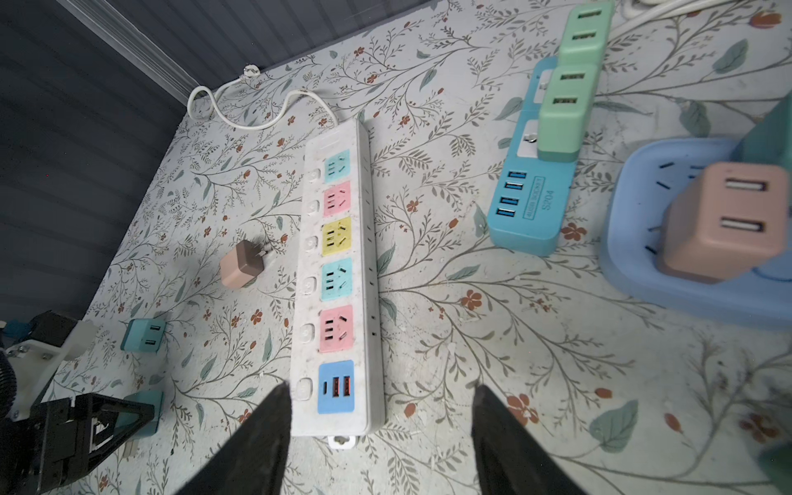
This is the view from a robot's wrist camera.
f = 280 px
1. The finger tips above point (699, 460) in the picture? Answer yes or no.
Yes.
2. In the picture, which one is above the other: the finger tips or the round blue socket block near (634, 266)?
In the picture, the round blue socket block near (634, 266) is above the finger tips.
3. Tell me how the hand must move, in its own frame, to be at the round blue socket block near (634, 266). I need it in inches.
Should be 5.9 inches to the right, 0.1 inches up and 3.0 inches forward.
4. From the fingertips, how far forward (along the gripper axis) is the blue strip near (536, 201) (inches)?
5.1 inches more.
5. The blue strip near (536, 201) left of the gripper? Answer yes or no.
no
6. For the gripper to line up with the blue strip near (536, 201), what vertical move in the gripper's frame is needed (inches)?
Jog 0.8 inches up.
